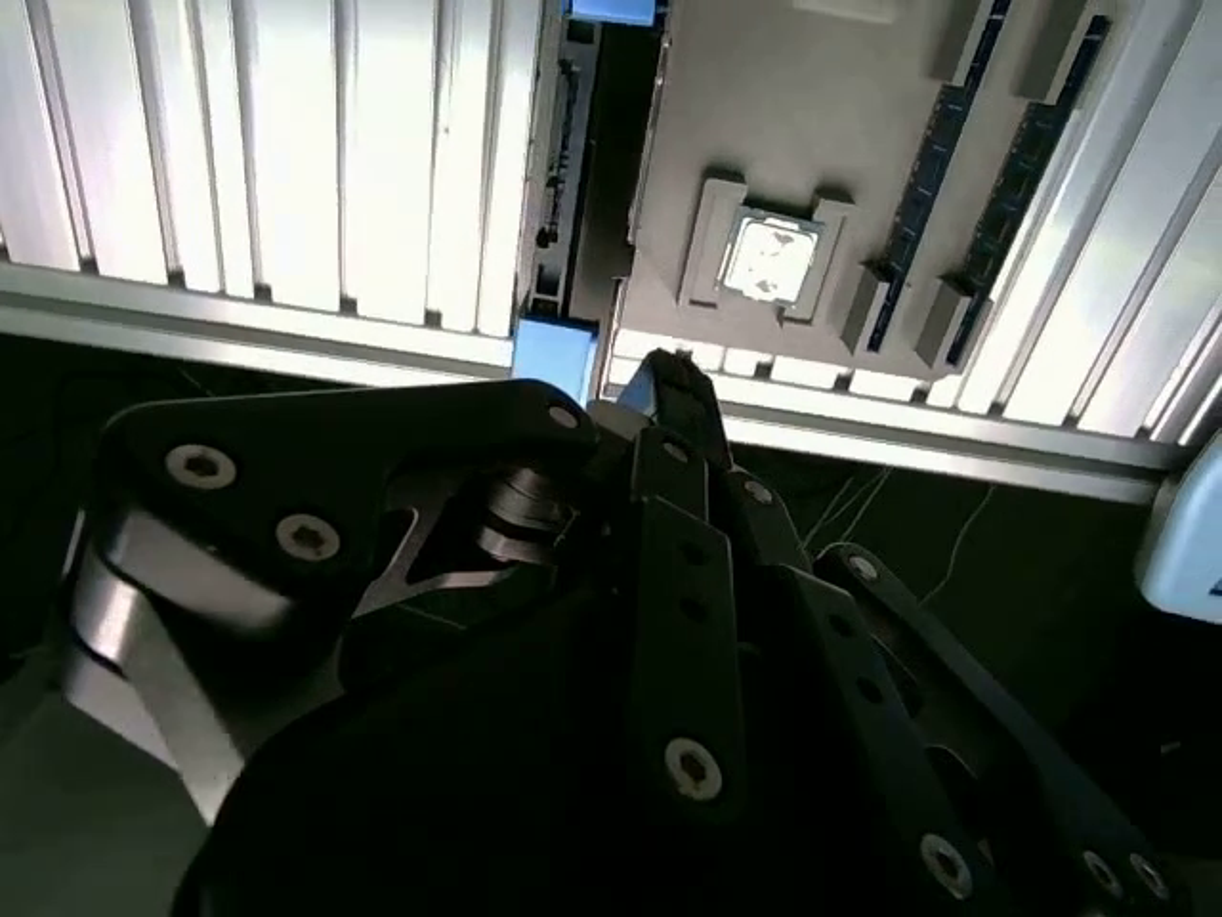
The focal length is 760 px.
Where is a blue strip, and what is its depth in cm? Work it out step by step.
Pixel: (554, 352)
Endpoints: (514, 354), (593, 367)
Apparent size = √((593 - 514)² + (367 - 354)²) = 80 px
Physical size ≈ 2.0 cm
Depth = focal length · physical size / apparent size = 760 · 2.0 / 80 = 19.0 cm
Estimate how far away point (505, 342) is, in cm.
36.1
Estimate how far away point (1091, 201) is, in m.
0.32
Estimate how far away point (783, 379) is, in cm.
36.9
